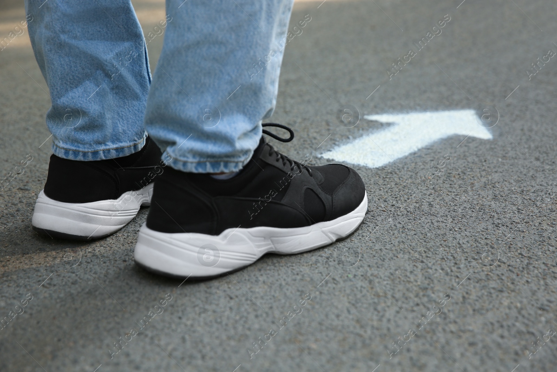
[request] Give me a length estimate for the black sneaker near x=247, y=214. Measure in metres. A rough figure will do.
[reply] approx. 0.26 metres
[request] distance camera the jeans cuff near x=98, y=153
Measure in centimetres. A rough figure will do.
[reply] approx. 80 centimetres
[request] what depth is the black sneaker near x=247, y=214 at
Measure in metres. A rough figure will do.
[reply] approx. 0.74 metres
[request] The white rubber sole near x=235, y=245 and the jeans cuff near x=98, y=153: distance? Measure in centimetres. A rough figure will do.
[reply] approx. 21 centimetres
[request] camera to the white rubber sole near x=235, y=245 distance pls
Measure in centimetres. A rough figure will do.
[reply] approx. 74 centimetres
